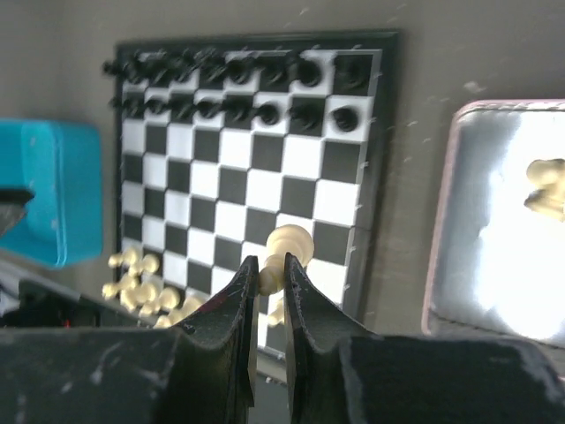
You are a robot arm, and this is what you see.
Q: Who is nearer to the camera, the spot at [458, 308] or the cream pawn @ [288, 243]? Return JSON.
A: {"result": "cream pawn @ [288, 243]"}
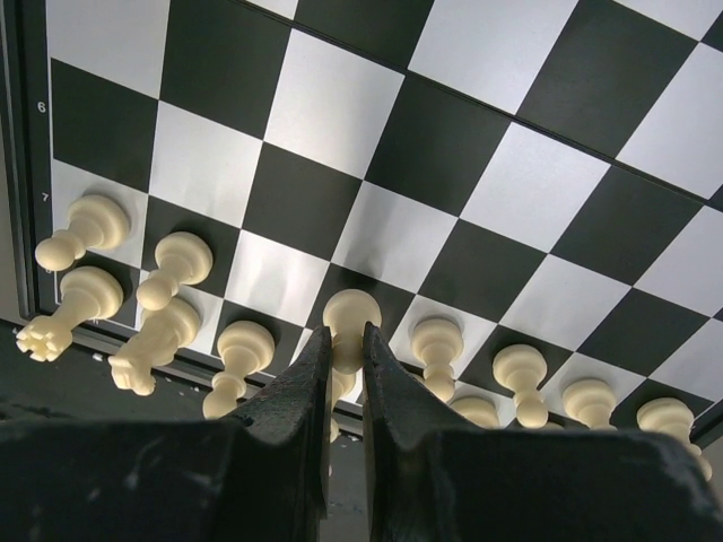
Q: Who is nearer to the camera, the cream pawn @ [350, 311] or the spot at [97, 402]? Return JSON.
A: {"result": "cream pawn @ [350, 311]"}
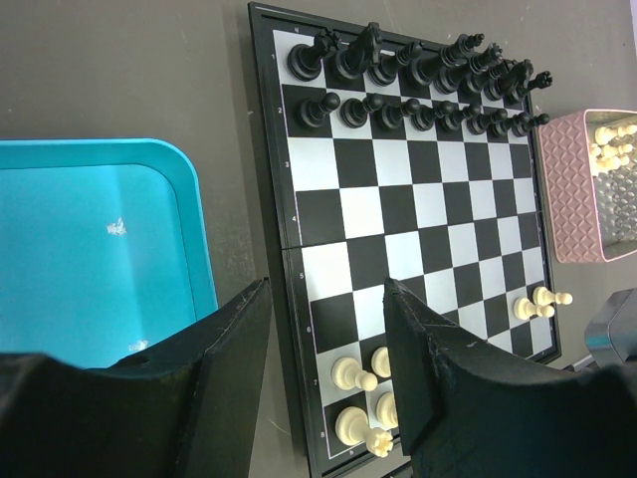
Q: Who is nearer to the camera, the blue tray @ [100, 249] or the spot at [328, 202]? Return JSON.
A: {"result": "blue tray @ [100, 249]"}
